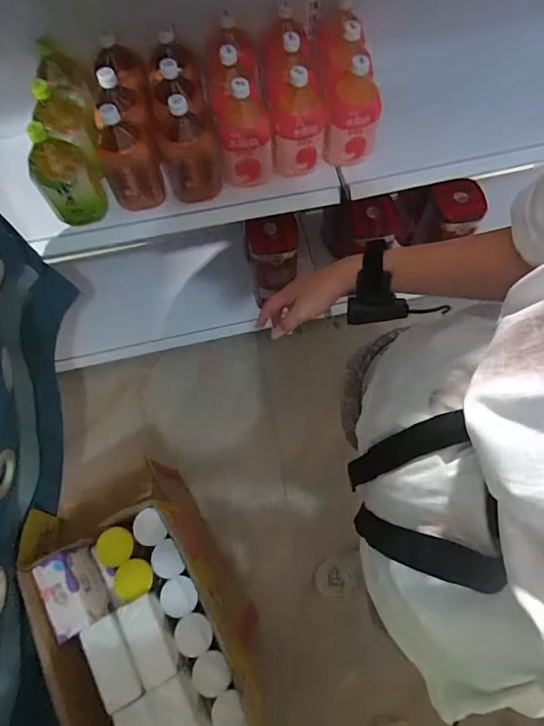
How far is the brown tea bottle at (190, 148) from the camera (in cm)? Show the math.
Edges: (177, 92), (200, 202)
Real size ≈ 21.1 cm
Apparent size = √((200 - 177)² + (202 - 92)²) = 112 px
Focal length ≈ 450 px
Depth = focal length × real size / apparent size = 450 × 21.1 / 112 = 84.8 cm
